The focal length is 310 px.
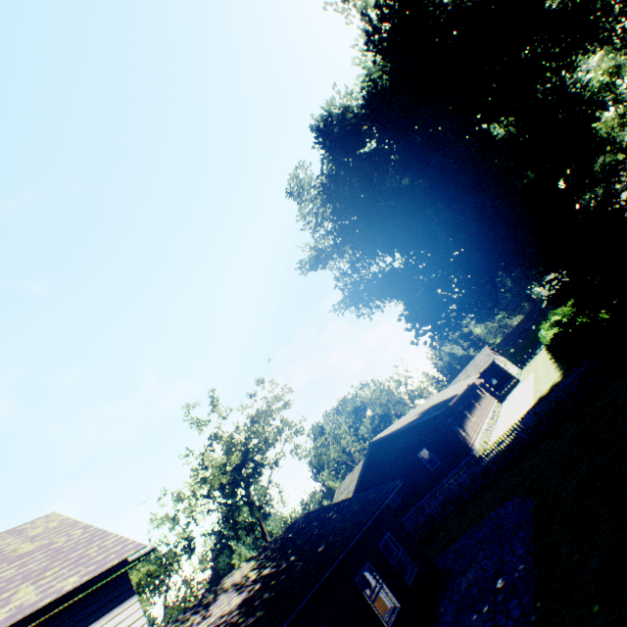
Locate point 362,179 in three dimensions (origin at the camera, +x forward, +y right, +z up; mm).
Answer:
(26188, 4133, 11171)

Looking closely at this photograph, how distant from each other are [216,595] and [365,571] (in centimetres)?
571

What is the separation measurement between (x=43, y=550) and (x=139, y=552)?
3624mm

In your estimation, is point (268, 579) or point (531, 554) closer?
point (531, 554)

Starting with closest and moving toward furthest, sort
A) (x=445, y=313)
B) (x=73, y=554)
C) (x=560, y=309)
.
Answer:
(x=73, y=554) < (x=445, y=313) < (x=560, y=309)

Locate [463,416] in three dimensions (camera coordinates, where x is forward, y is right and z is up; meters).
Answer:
(28.91, 13.87, -9.53)

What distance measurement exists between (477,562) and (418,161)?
22701mm

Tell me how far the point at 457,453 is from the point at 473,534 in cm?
1048

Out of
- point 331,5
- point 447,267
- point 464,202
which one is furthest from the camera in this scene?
point 447,267

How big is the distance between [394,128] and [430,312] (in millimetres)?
14228

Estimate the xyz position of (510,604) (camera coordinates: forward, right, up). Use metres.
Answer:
(7.98, 5.03, -7.42)

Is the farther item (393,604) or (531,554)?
(393,604)

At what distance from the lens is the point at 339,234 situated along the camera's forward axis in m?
28.5

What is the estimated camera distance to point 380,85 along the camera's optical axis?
65.8 feet

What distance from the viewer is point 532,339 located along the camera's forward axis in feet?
234

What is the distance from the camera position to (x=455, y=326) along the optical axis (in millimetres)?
25688

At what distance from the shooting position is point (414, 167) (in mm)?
22891

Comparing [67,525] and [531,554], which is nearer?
[531,554]

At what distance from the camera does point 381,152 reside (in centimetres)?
2311

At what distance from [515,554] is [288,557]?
7.67 meters

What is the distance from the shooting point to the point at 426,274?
2478 cm

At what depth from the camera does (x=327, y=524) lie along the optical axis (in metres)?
13.3

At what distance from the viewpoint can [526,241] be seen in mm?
20984
